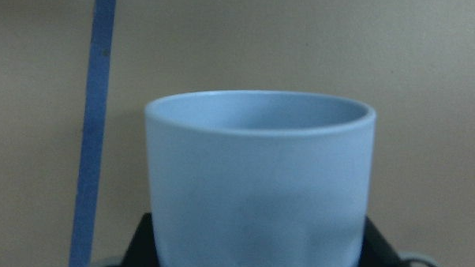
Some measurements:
Give the lateral move that would center the gripper on the pale blue-white cup.
Right 0.1 cm.

For alignment with the pale blue-white cup, how much vertical motion in the tool frame does the gripper need?
Up 3.3 cm.

